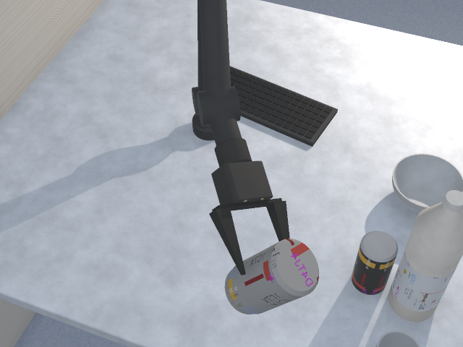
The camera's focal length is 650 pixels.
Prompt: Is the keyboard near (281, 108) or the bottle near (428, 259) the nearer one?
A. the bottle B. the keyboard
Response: A

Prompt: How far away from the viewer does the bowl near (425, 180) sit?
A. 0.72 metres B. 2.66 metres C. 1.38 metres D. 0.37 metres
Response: C

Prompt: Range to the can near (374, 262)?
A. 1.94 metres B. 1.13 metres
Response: B

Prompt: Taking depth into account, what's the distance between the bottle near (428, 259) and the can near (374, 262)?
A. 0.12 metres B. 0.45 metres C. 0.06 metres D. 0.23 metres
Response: A

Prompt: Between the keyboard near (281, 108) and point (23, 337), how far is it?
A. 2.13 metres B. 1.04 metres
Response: B

